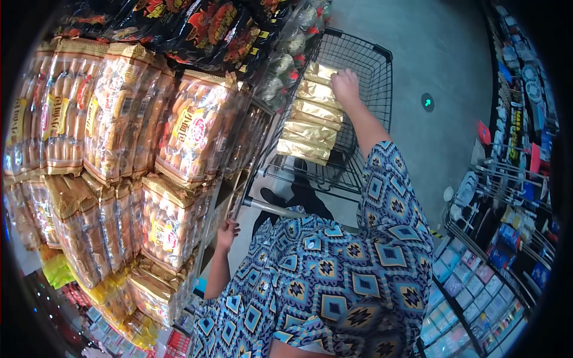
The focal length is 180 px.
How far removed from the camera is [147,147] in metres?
0.43

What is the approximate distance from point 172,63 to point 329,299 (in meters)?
0.63

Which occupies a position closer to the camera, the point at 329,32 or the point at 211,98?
the point at 211,98

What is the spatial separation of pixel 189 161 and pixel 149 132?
0.16m

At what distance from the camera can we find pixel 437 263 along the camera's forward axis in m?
1.33

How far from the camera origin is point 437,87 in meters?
1.12

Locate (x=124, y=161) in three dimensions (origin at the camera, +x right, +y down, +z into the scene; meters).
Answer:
(-0.420, -0.044, 0.342)

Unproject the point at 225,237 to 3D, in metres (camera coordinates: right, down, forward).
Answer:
(-0.206, 0.203, 0.594)

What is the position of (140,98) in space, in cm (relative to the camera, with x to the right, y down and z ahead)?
(-34.5, -19.2, 30.6)

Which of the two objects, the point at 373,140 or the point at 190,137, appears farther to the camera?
the point at 190,137

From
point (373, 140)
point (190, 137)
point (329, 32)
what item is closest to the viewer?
point (373, 140)

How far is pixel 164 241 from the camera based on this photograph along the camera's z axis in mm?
501

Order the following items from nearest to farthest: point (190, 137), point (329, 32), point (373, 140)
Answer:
point (373, 140) → point (190, 137) → point (329, 32)

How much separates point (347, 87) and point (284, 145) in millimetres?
301

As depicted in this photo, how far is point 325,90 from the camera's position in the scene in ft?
1.93

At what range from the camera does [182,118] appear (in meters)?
0.44

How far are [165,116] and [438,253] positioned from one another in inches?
102.17

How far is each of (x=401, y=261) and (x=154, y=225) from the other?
636 millimetres

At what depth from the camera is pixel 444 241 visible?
1404 mm

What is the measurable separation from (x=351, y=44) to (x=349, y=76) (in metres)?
0.33

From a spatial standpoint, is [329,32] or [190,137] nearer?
[190,137]

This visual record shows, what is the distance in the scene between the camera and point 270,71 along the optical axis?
728 millimetres

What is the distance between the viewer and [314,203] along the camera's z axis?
0.84 metres
